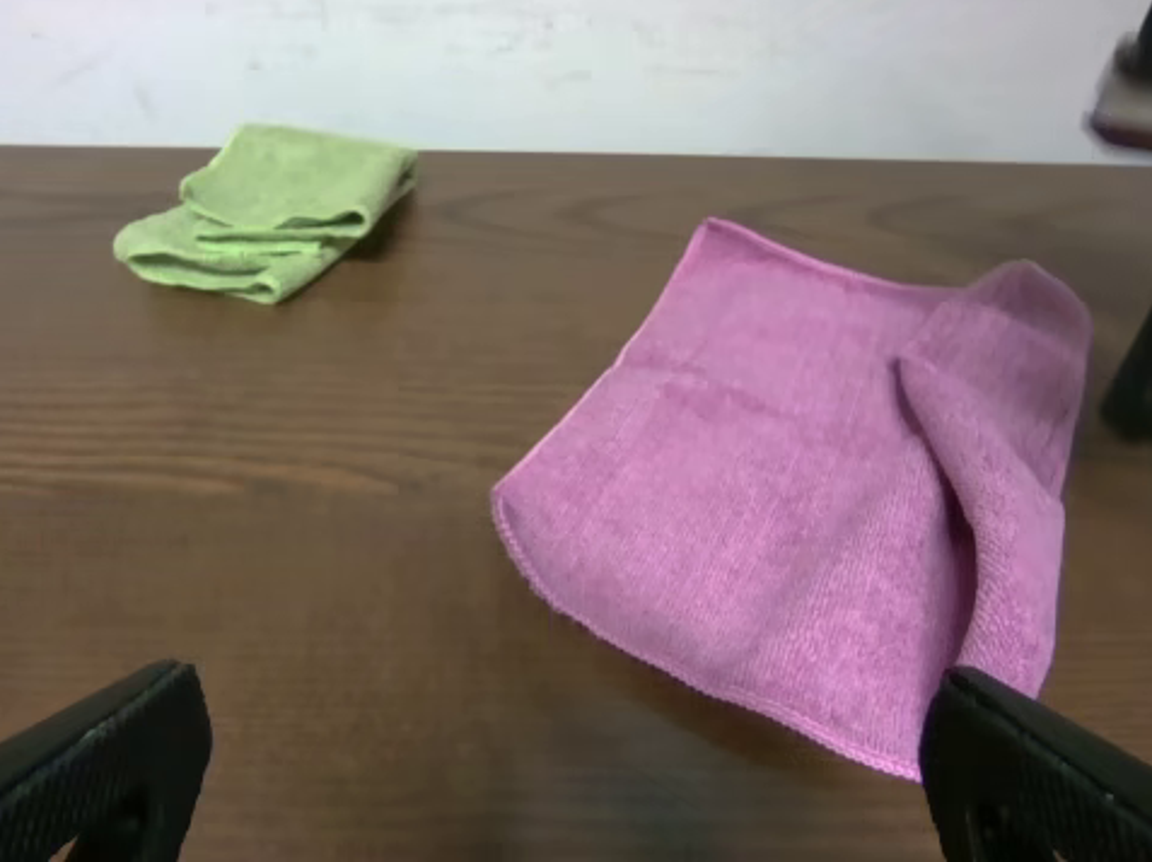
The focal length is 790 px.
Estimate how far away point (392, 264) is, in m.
0.461
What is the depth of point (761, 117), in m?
0.608
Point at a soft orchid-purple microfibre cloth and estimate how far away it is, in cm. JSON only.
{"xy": [781, 510], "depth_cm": 32.4}
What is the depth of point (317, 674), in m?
0.260
